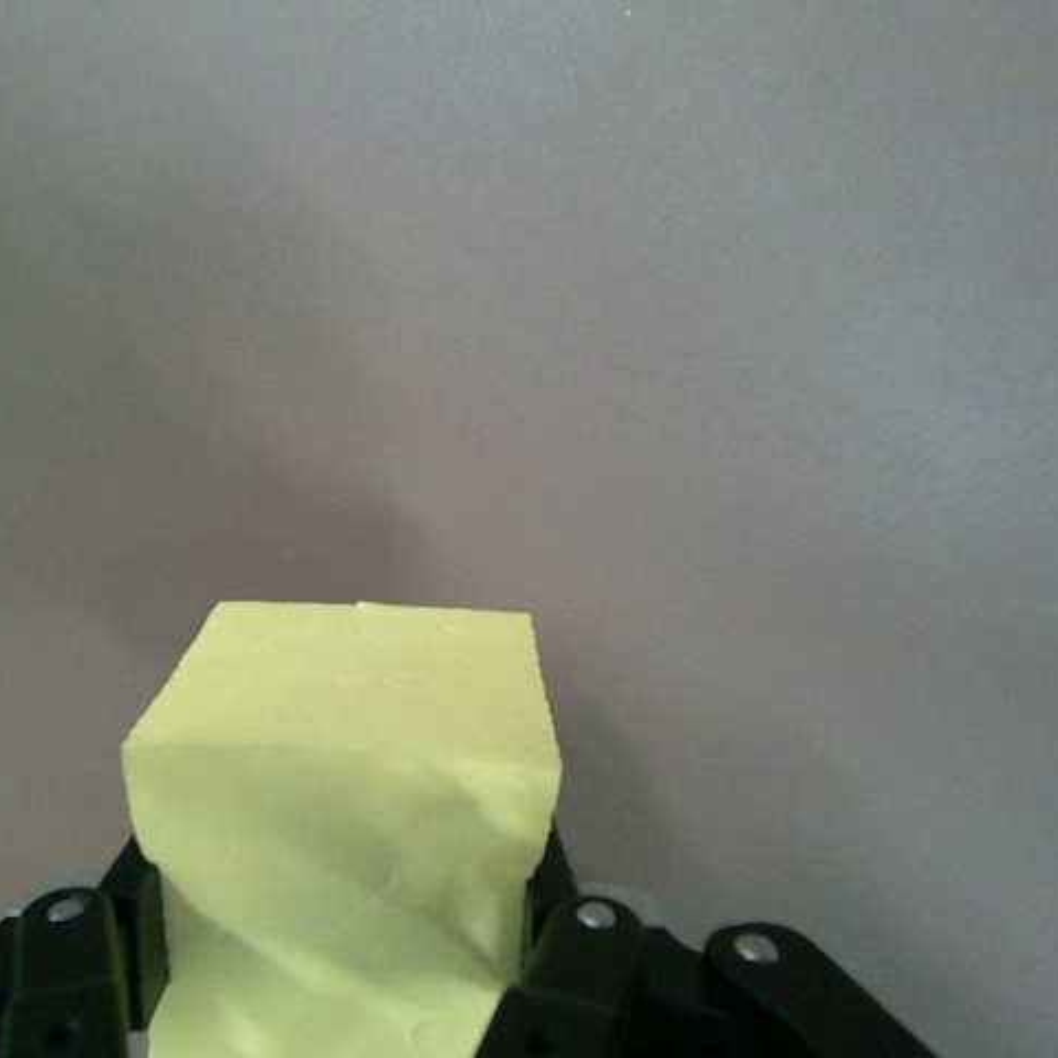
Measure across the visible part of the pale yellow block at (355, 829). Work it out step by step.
Actual size: about 5.9 cm
Endpoints: (135, 829), (547, 829)
Size in pixels = 547 - 135 = 412 px
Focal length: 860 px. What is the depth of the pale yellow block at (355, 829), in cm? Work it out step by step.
Distance from the camera = focal length * actual size / size in pixels = 860 * 5.9 / 412 = 12.3 cm
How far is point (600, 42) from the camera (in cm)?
21.7
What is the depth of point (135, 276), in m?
0.251
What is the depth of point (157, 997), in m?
0.130
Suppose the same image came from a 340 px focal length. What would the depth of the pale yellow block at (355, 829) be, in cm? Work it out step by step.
Distance from the camera = focal length * actual size / size in pixels = 340 * 5.9 / 412 = 4.9 cm
